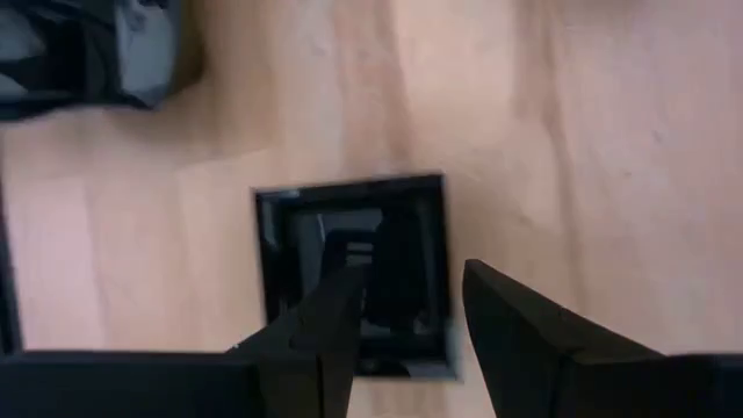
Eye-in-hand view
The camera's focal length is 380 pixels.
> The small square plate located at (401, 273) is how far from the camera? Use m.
0.124
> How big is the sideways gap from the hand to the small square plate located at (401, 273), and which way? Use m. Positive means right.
-0.001
